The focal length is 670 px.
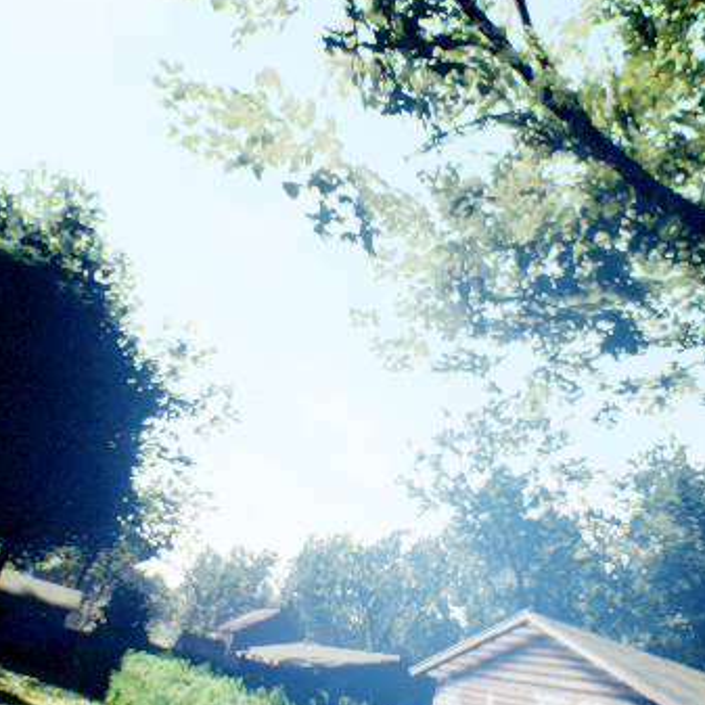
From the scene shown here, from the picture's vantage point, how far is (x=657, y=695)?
537 inches

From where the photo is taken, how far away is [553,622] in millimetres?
18707

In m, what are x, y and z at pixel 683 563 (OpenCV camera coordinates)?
(34.50, 22.09, 65.65)

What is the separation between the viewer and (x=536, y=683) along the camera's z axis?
17970mm

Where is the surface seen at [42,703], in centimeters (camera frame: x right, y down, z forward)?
(-1029, 1175, 2120)

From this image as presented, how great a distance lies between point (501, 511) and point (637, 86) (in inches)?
1784

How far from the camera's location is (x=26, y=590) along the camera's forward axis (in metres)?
70.2

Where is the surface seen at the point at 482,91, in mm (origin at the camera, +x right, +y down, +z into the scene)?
(573, -1102, 3090)

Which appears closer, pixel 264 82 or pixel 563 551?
pixel 264 82

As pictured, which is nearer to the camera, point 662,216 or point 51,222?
point 662,216

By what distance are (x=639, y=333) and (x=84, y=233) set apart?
51.8m

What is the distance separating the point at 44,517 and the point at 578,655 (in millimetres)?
60229

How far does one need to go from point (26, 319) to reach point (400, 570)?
46156mm

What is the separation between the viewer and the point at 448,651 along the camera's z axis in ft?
71.1

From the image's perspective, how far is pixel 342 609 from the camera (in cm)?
7117

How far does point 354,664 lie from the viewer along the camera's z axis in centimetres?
3990

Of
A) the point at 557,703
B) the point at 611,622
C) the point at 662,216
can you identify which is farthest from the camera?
the point at 611,622

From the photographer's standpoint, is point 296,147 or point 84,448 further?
point 84,448

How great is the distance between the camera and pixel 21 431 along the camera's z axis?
5503 centimetres

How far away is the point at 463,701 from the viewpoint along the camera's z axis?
20.6m

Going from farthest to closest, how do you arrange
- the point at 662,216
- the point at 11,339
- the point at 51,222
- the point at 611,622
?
the point at 611,622, the point at 51,222, the point at 11,339, the point at 662,216

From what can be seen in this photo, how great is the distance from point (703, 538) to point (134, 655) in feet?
231

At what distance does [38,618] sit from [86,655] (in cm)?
1294
